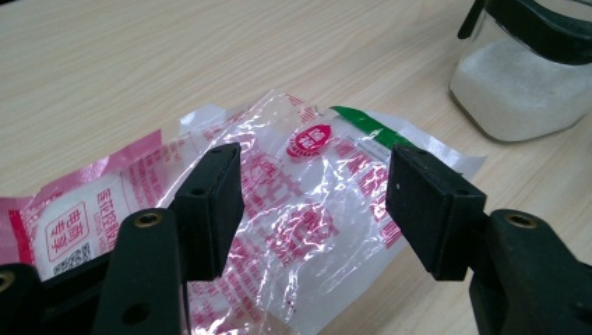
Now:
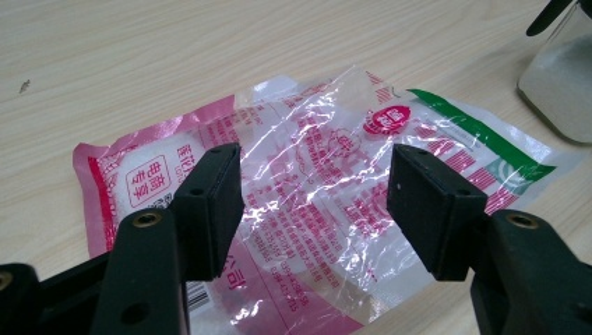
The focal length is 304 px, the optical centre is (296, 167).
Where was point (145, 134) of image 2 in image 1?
[72, 179]
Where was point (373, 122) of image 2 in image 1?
[296, 144]
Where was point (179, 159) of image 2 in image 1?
[98, 205]
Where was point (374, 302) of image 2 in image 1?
[294, 334]
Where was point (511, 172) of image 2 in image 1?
hidden
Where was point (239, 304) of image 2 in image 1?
out of view
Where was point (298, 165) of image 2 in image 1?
hidden
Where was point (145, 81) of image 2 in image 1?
[78, 121]
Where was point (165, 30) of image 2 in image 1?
[100, 65]
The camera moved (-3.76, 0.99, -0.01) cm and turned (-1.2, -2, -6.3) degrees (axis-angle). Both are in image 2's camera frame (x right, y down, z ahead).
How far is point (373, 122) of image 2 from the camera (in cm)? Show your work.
Same point in image 1: (296, 144)
Lens distortion: small
With the camera's turn undone = (296, 144) rotated by (1.2, 2, 6.3) degrees = (309, 138)
Parallax in x = 309 − 373 = -64 px
Pixels from centre = 309 − 296 = 13 px
Depth = (focal length × move right − pixels from centre × move ahead) ÷ parallax = (304 × (-3.76) − 13 × (-0.01)) ÷ (-64) = (-1143.04 − (-0.13)) ÷ (-64) = -1142.91 ÷ (-64) = 17.9 cm
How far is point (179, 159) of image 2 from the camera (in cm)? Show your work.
Same point in image 1: (98, 205)
Lens distortion: small
With the camera's turn undone = (98, 205) rotated by (1.2, 2, 6.3) degrees = (111, 177)
Parallax in x = 111 − 179 = -68 px
Pixels from centre = 111 − 296 = -185 px
Depth = (focal length × move right − pixels from centre × move ahead) ÷ parallax = (304 × (-3.76) − (-185) × (-0.01)) ÷ (-68) = (-1143.04 − 1.85) ÷ (-68) = -1144.89 ÷ (-68) = 16.8 cm
